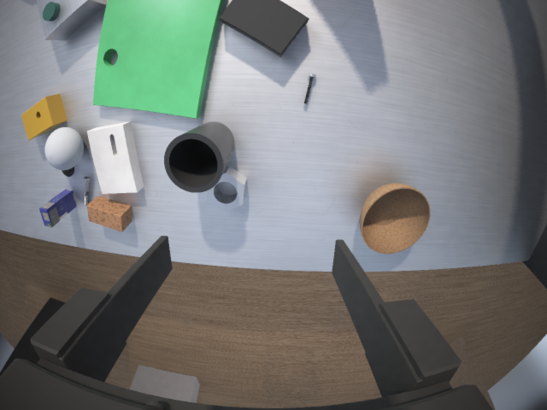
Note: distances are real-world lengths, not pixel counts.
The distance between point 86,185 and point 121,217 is 7.4 cm.
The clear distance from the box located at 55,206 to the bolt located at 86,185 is 2.3 cm.
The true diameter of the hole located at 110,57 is 2.0 cm.
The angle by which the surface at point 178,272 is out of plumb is 90 degrees.
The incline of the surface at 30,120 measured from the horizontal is 0 degrees.
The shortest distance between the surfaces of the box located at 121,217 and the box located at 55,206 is 4.5 cm.
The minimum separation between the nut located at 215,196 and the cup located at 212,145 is 0.8 cm.
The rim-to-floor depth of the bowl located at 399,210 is 3.7 cm.
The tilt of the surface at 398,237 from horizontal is 69 degrees.
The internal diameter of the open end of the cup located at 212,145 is 4.1 cm.
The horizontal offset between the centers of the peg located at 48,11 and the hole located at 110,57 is 9.9 cm.
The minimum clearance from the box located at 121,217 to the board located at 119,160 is 1.5 cm.
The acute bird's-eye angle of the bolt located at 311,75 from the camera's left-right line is 78 degrees.
